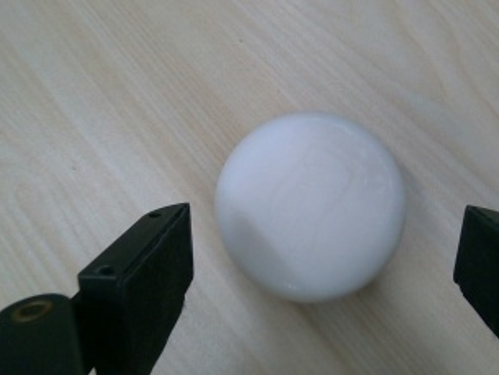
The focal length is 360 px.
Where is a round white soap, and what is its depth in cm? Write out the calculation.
Location: (310, 198)
Edges: (225, 164), (394, 248)
Apparent size = √((394 − 225)² + (248 − 164)²) = 189 px
Physical size ≈ 6.2 cm
Distance from the camera = focal length × physical size / apparent size = 360 × 6.2 / 189 = 11.8 cm
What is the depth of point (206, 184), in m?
0.153
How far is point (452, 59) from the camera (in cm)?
15.7
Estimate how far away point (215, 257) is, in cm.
14.9
